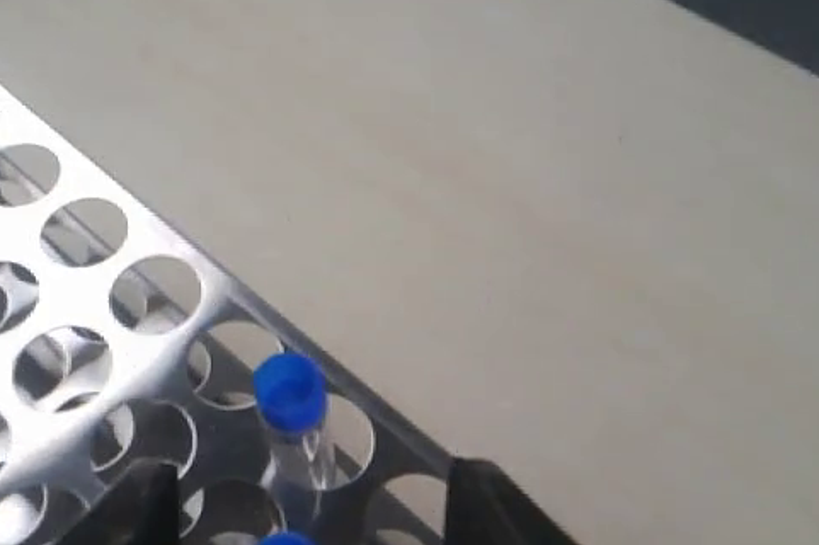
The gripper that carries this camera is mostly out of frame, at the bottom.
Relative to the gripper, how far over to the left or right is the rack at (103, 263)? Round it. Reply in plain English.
I'd say 0.05m to the left.
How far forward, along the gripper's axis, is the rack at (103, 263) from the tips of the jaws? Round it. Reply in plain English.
Approx. 0.09m.
